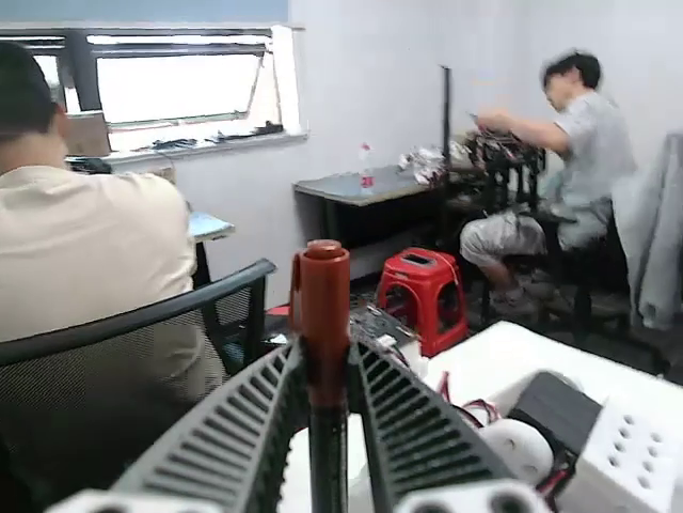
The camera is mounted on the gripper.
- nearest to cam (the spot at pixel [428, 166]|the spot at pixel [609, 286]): The spot at pixel [609, 286]
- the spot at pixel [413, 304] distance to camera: 2.21 m
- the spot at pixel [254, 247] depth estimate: 2.47 m
